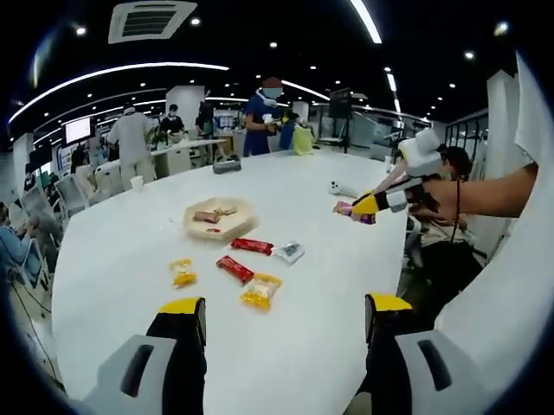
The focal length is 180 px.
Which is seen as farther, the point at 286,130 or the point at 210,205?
the point at 286,130

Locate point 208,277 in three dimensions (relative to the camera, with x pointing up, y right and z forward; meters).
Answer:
(-0.128, -0.144, 0.321)

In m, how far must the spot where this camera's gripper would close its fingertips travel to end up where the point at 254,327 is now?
0.173

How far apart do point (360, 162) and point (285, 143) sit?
0.737m

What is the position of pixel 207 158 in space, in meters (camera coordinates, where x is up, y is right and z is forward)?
(1.229, -1.705, 3.827)

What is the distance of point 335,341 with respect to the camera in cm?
21.5

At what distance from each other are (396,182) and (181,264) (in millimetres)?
440

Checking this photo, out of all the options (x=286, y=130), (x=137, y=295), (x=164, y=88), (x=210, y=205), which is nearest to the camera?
(x=137, y=295)

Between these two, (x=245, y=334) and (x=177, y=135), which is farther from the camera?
(x=177, y=135)

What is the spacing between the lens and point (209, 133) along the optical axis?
3582 mm

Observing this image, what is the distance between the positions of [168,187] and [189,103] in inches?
211.90

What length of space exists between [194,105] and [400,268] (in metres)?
6.188

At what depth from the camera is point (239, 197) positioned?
0.677 meters

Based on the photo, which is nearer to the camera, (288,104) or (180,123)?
(180,123)

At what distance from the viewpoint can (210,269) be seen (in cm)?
34.3

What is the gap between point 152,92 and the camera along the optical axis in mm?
3914

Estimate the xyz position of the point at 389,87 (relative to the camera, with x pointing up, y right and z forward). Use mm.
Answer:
(3631, 3115, 3734)

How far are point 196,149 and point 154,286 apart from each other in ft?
13.319

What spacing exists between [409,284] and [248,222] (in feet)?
3.740

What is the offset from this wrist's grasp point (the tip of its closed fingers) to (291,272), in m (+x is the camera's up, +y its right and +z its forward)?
(-0.069, 0.021, 0.225)

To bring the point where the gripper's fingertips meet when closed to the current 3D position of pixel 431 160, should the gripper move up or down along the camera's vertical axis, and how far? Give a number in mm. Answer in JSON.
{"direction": "up", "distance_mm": 132}

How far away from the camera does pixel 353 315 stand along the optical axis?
0.256 m

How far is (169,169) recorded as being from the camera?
240.1 centimetres

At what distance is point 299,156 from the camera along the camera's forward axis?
4.978 ft

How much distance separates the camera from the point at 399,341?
5.2cm

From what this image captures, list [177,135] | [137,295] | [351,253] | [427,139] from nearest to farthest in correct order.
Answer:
[427,139], [137,295], [351,253], [177,135]

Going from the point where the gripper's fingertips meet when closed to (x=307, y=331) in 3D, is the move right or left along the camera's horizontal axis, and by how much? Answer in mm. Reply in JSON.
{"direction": "right", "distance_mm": 41}
